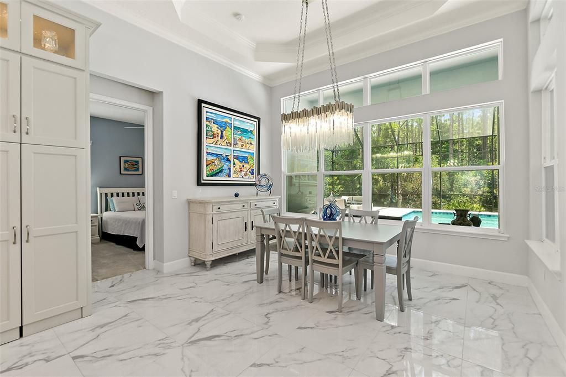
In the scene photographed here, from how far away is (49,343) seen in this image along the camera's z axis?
2123mm

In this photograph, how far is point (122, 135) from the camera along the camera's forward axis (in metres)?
6.68

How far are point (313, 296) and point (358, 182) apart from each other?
7.87ft

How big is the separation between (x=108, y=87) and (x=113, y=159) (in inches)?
145

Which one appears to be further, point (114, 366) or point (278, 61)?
point (278, 61)

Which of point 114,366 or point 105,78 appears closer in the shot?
point 114,366

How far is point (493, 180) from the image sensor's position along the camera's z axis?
11.6 ft

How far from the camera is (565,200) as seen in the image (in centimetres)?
195

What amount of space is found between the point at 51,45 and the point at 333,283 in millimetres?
3779

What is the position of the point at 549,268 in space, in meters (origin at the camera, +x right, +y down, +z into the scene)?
(2.20, 0.66, 2.21)

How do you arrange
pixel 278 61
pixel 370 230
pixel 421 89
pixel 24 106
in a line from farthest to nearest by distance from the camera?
1. pixel 278 61
2. pixel 421 89
3. pixel 370 230
4. pixel 24 106

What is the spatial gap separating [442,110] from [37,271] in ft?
16.2

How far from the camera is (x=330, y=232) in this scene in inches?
111

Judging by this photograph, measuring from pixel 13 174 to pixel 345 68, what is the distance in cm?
454

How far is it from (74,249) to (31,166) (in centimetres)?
78

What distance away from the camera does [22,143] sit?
7.06 feet

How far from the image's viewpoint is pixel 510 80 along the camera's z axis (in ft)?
10.9

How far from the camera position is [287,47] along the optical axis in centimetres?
475

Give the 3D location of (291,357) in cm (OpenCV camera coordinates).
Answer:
(6, 122, 194)

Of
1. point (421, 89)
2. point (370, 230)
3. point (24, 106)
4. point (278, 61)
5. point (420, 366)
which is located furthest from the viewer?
point (278, 61)

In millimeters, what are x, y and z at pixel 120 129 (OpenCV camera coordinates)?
(-4038, -1474, 6633)

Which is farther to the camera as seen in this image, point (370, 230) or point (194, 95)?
point (194, 95)

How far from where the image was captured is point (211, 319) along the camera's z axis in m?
2.49
